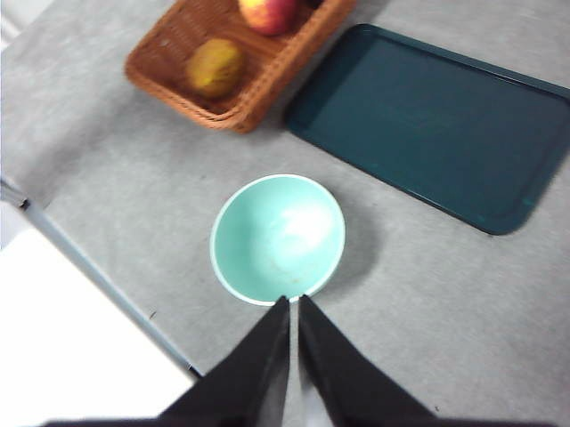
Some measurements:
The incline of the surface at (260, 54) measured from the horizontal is 3 deg.
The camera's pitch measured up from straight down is 28 deg.
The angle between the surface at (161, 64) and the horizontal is 66 deg.
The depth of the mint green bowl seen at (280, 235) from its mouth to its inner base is 48mm.
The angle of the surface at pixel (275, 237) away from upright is 69 deg.
